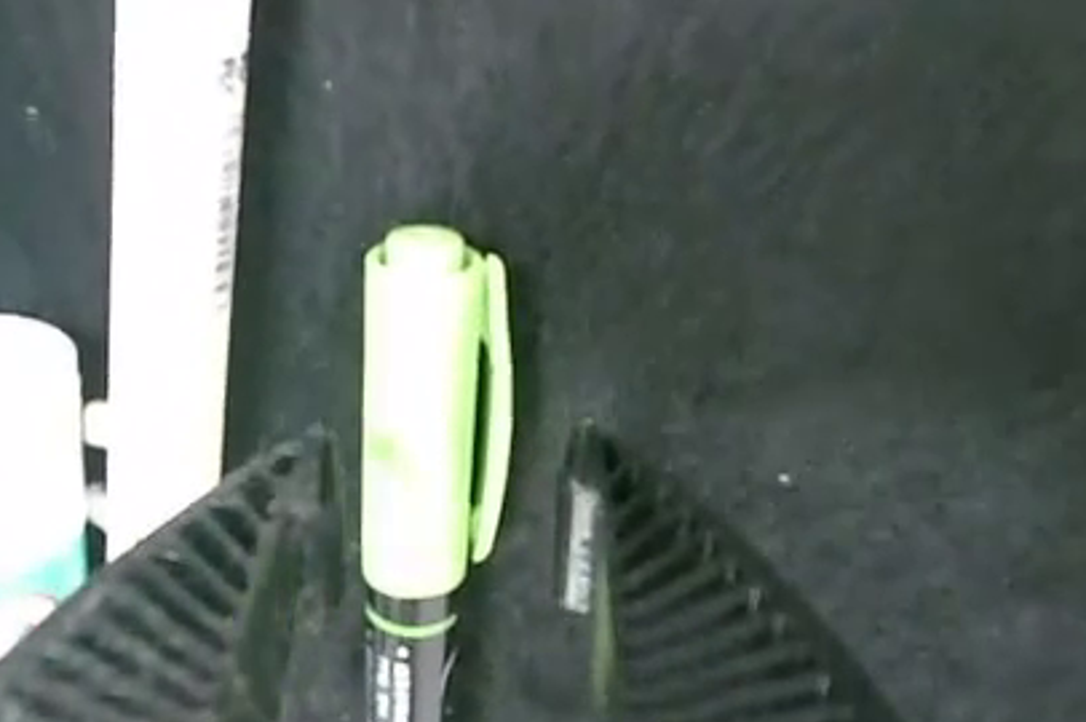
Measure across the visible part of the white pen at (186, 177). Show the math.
True span ≈ 1.3 cm
Edge pixels: (113, 175), (239, 179)
Apparent span = √((239 - 113)² + (179 - 175)²) = 126 px
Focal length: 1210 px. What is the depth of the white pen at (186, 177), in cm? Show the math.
Distance = focal length × true span / apparent span = 1210 × 1.3 / 126 = 12.5 cm
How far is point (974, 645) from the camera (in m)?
0.149
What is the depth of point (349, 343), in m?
0.137
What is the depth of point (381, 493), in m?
0.127
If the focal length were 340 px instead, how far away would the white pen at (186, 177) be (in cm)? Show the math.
Distance = focal length × true span / apparent span = 340 × 1.3 / 126 = 3.5 cm
